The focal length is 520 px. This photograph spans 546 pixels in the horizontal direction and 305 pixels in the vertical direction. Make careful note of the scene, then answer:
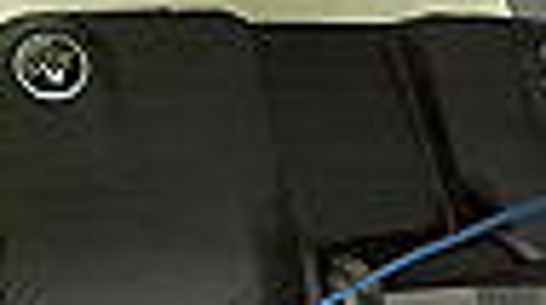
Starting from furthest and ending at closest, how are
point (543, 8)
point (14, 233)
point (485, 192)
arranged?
point (543, 8)
point (485, 192)
point (14, 233)

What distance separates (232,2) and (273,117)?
36.2 centimetres

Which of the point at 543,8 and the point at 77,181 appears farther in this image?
the point at 543,8

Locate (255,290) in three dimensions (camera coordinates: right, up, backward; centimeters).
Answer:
(-1.4, -11.0, -41.0)

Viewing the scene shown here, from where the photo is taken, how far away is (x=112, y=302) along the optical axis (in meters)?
0.396

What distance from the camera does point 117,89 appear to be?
440mm

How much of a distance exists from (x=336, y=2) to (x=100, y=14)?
494 mm

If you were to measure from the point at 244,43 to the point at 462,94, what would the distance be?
234 mm

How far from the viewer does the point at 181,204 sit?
16.79 inches

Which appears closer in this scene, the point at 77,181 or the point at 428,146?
the point at 77,181

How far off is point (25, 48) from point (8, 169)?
0.094m

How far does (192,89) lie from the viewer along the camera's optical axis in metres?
0.456

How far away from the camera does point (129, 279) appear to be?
403mm

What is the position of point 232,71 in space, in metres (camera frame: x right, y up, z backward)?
(-0.035, 0.071, -0.468)

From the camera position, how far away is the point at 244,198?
1.428 feet

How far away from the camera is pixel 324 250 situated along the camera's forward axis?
46.3cm

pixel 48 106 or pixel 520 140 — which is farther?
pixel 520 140

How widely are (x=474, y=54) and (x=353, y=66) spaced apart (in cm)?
13.2

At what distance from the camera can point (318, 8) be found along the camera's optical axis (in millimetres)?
850

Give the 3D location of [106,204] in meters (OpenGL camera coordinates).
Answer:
(-0.130, -0.041, -0.415)

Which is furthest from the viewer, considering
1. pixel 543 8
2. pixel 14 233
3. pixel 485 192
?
pixel 543 8

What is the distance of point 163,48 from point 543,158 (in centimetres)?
40.6

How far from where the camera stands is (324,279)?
1.279 ft
